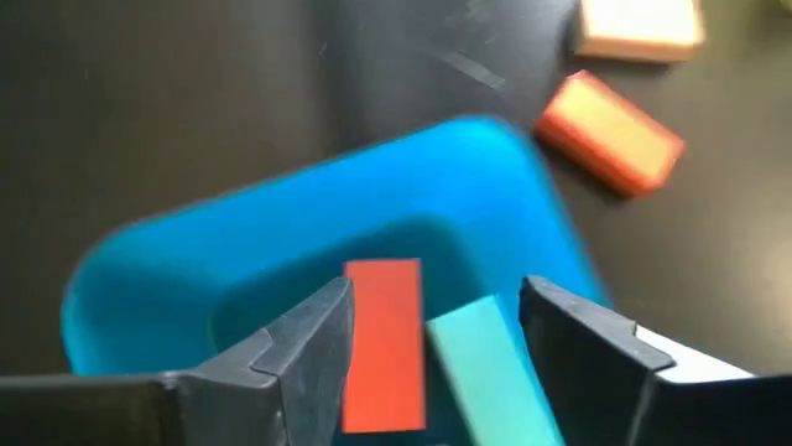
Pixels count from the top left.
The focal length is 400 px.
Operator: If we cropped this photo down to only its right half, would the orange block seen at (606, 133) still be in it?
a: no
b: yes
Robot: b
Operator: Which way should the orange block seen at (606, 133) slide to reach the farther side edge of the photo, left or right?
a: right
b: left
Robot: b
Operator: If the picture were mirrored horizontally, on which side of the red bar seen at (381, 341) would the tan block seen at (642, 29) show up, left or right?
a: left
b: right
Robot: a
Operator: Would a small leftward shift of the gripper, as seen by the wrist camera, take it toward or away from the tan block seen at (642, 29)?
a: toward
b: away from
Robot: b
